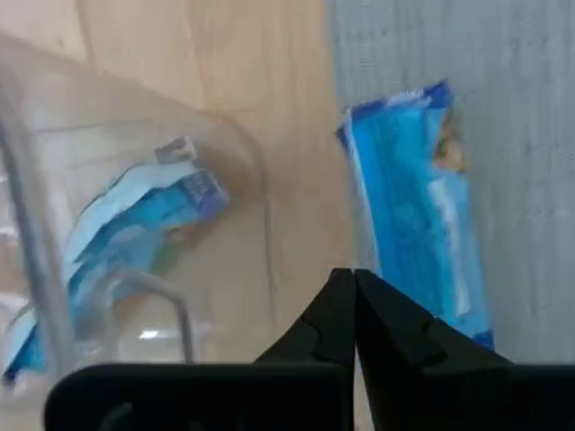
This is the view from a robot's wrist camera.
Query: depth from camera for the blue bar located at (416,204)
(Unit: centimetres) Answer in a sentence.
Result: Along the camera's viewing axis, the blue bar located at (416,204) is 12.1cm out.
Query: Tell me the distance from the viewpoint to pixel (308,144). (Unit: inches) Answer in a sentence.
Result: In camera coordinates, pixel (308,144) has a depth of 5.9in.
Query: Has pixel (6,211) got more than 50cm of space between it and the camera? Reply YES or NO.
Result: NO
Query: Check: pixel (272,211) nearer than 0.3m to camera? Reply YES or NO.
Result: YES
